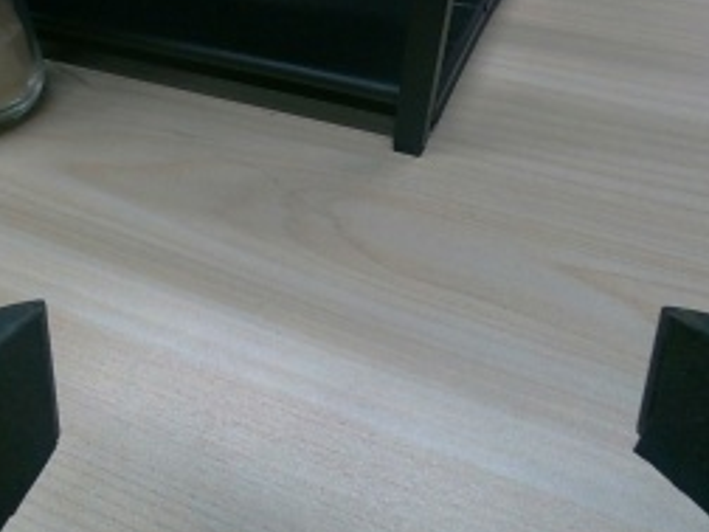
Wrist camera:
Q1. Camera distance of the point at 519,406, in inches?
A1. About 8.1 in.

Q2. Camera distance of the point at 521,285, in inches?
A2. About 9.7 in.

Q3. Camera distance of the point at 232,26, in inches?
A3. About 13.0 in.

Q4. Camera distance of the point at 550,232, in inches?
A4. About 10.6 in.

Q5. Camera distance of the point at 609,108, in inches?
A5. About 13.3 in.

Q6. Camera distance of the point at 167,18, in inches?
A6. About 13.2 in.

